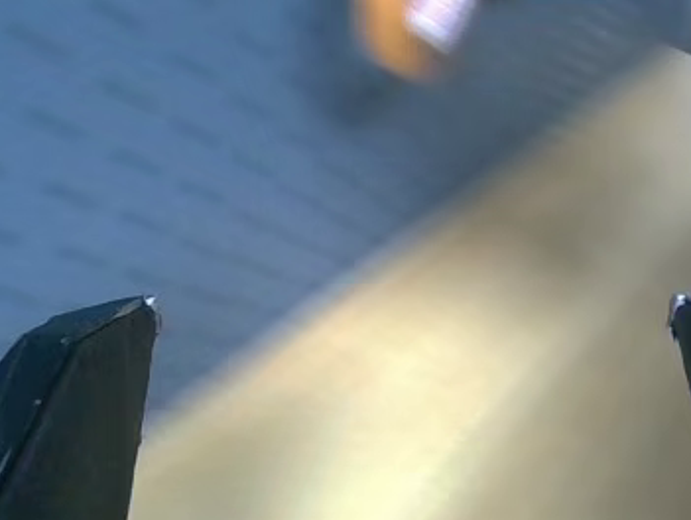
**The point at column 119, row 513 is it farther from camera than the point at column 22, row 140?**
No.

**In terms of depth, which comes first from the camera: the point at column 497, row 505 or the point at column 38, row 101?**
The point at column 38, row 101.

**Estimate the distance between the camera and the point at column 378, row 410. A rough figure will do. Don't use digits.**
Three hundred thirty millimetres.

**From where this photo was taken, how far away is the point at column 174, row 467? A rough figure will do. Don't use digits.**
Three hundred three millimetres.

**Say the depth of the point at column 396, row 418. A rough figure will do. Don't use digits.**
Three hundred twenty-seven millimetres.

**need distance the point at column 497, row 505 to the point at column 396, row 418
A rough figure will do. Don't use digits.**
Fifty-four millimetres.

